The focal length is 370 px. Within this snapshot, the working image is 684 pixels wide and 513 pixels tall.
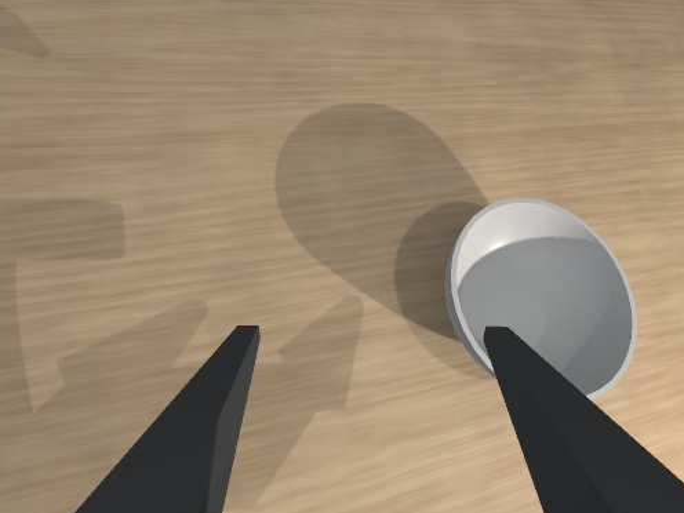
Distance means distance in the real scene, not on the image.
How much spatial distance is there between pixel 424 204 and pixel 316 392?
0.442ft

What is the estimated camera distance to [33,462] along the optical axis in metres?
0.160

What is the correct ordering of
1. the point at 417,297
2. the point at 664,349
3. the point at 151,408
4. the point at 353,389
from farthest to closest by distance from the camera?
the point at 664,349
the point at 417,297
the point at 353,389
the point at 151,408

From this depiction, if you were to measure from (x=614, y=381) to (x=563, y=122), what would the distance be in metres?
0.208

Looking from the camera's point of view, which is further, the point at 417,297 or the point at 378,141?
the point at 378,141

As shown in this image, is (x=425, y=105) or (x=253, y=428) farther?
(x=425, y=105)

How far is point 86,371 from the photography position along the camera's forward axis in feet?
0.574

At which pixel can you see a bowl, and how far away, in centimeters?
(544, 291), 23.7 centimeters

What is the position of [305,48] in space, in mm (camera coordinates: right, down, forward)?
(-26, -147, 265)

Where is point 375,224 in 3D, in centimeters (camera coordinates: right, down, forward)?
(2.1, -2.0, 23.3)

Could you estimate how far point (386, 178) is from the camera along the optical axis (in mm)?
245

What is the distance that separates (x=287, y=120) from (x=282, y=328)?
0.441 ft

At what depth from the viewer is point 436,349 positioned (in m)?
0.216

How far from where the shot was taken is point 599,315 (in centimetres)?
21.7

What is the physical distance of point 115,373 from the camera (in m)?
0.177

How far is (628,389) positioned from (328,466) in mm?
194

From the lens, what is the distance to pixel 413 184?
0.249 metres

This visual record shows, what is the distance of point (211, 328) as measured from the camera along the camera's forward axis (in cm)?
19.3
